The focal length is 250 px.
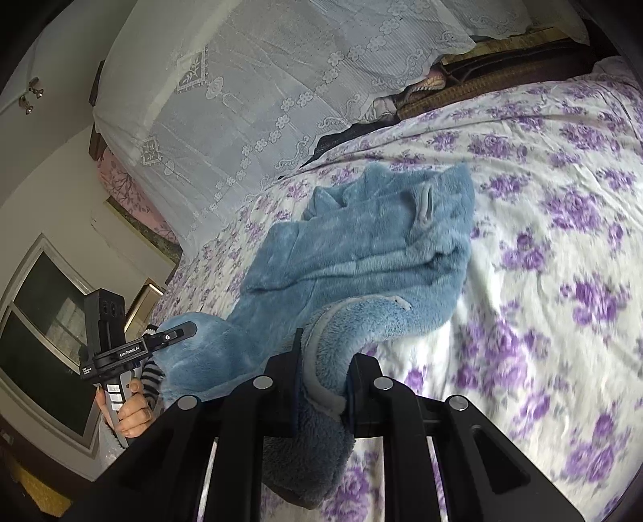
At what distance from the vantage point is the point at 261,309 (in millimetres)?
343

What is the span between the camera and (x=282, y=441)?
0.077 m

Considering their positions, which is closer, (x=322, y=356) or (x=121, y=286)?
(x=322, y=356)

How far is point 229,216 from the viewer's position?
95.8cm

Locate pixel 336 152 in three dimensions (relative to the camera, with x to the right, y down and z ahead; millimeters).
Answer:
(32, -302, 566)

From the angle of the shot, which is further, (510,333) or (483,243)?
(483,243)

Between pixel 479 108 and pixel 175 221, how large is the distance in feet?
4.138

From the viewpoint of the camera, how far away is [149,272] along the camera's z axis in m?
1.542

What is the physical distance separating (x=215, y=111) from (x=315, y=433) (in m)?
0.935

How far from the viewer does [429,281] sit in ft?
0.662

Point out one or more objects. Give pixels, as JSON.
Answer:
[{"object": "dark window", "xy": [40, 329]}]

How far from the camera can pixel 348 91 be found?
550mm

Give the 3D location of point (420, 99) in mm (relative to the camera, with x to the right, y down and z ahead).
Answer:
(258, -461, 502)

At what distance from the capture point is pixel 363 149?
18.99 inches

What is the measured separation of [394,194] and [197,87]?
0.816 m

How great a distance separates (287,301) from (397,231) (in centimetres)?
16.5

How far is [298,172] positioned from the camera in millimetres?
690
